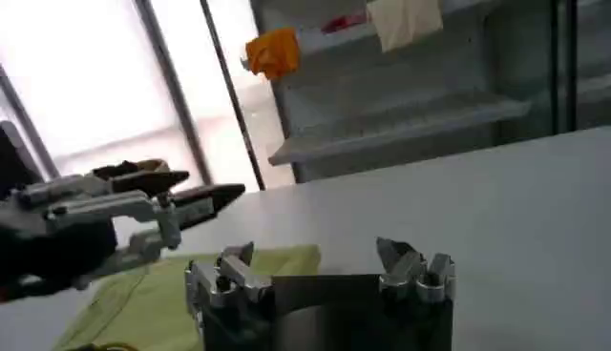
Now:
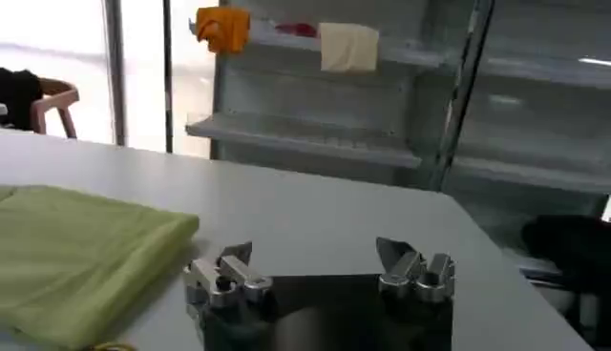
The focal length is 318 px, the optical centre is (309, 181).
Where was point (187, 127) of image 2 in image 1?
[269, 159]
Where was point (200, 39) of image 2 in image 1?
[256, 72]
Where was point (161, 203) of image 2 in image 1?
[300, 239]
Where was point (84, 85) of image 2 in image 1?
[169, 155]
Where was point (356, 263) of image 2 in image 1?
[576, 243]
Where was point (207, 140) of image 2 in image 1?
[289, 166]
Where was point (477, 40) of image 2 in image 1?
out of view
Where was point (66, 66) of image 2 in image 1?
[151, 145]
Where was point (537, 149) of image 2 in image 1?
out of view
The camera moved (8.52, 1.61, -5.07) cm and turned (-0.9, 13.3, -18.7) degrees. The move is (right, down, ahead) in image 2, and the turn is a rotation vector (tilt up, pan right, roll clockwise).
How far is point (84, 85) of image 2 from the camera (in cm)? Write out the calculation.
In image 1: (169, 155)
Lens distortion: small
Without the rotation = (169, 155) rotated by (0.9, -13.3, 18.7) degrees = (90, 83)
Shift in x = 90 − 84 = 6 px, too small to triangulate
Depth by eye ≈ 186.3 cm
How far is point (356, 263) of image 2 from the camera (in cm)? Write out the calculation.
In image 1: (576, 243)
Lens distortion: small
Without the rotation = (576, 243) rotated by (0.9, -13.3, 18.7) degrees = (443, 290)
Shift in x = 443 − 356 = 87 px
Pixels from centre = 443 − 309 = 134 px
Depth = (focal length × move right − pixels from centre × move ahead) / shift = (318 × 8.52 − 134 × (-5.07)) / 87 = (2709.36 − (-679.38)) / 87 = 3388.74 / 87 = 39.0 cm
